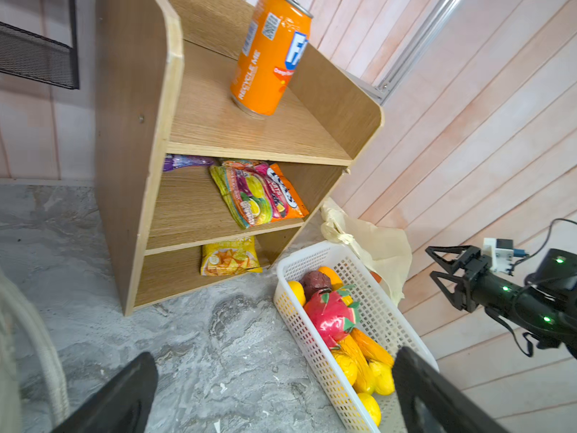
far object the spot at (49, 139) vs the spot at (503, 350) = The spot at (503, 350).
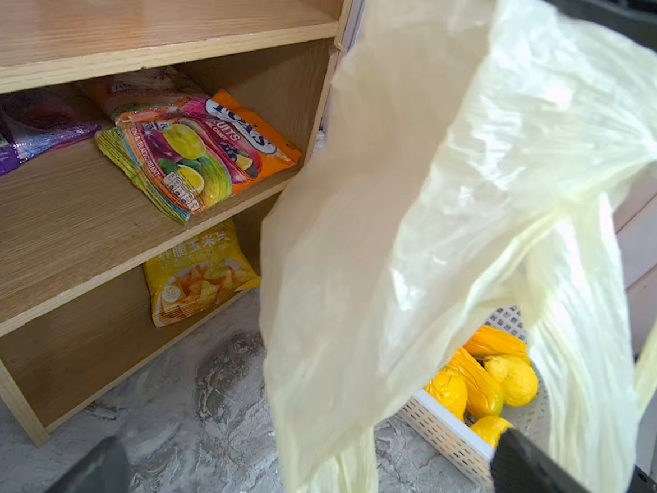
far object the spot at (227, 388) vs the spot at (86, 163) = The spot at (227, 388).
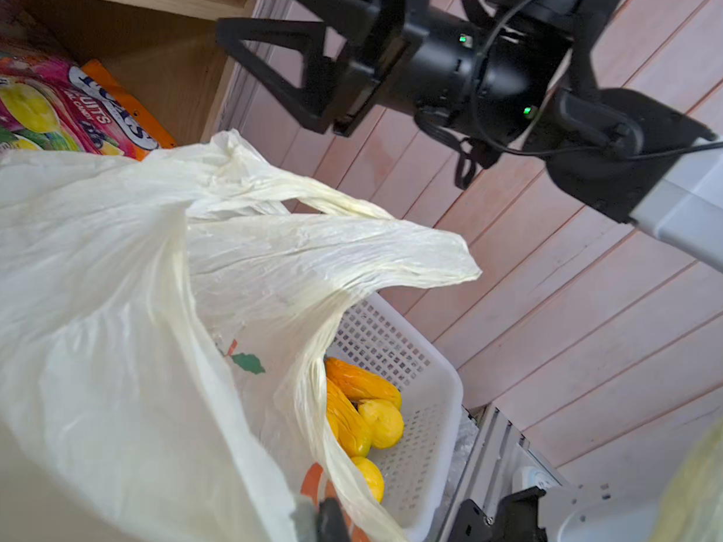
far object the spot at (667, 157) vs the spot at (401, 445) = The spot at (401, 445).
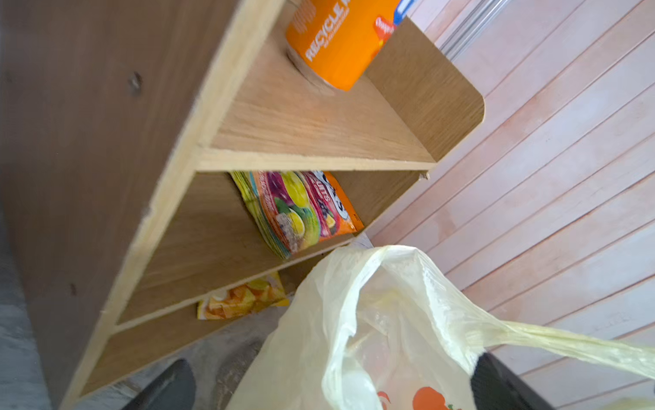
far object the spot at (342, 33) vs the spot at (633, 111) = The spot at (633, 111).
